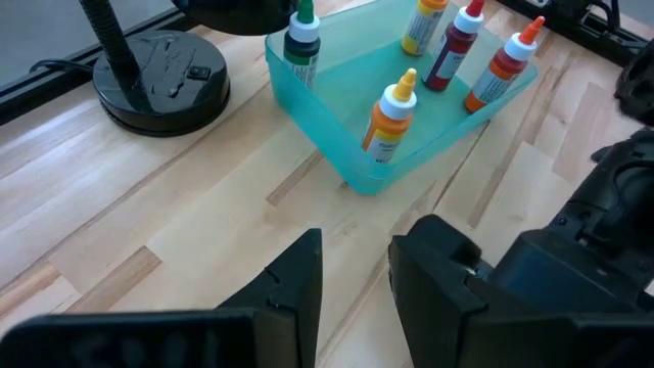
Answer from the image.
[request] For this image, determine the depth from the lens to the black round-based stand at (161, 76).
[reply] 323 mm
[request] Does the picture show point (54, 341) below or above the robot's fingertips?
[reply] below
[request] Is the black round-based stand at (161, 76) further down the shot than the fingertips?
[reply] no
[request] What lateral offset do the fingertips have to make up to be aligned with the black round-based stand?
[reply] left 176 mm
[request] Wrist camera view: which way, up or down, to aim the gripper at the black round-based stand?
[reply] up
